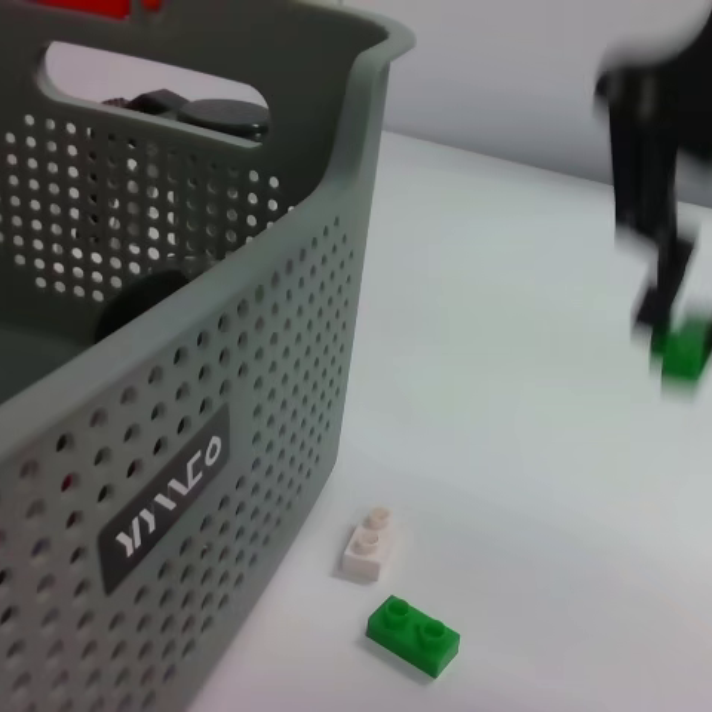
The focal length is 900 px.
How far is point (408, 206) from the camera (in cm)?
69.4
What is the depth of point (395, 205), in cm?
69.3
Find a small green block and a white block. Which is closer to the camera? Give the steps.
Small green block: at (419, 638), depth ≈ 32.5 cm
White block: at (367, 555), depth ≈ 35.8 cm
Compare the depths: 32.5 < 35.8
Closer: small green block
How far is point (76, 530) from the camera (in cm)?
19.8
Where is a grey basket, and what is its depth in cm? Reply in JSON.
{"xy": [189, 429], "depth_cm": 23.3}
